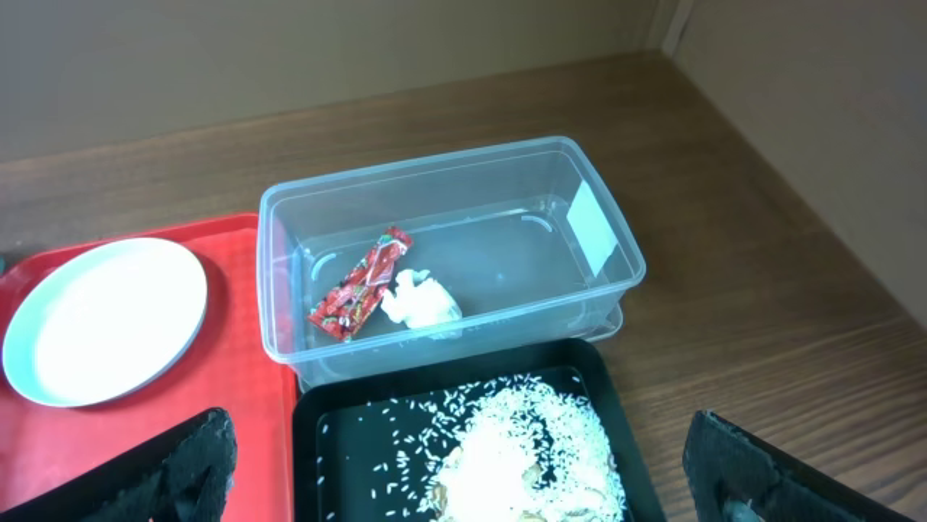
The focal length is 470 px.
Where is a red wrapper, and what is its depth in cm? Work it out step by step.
Location: (339, 316)
Edge pixels: (325, 331), (410, 237)
Span in the image = sqrt((410 - 325)**2 + (331 - 237)**2) = 127 px
Physical span ~ 13.1 cm
Depth = focal length * physical span / span in the image = 470 * 13.1 / 127 = 48.5 cm
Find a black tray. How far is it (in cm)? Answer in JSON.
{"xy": [339, 454], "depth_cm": 40.0}
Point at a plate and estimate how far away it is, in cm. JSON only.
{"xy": [107, 319], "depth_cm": 47.0}
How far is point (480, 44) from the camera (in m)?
0.660
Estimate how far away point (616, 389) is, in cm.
43.5
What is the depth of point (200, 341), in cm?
45.8
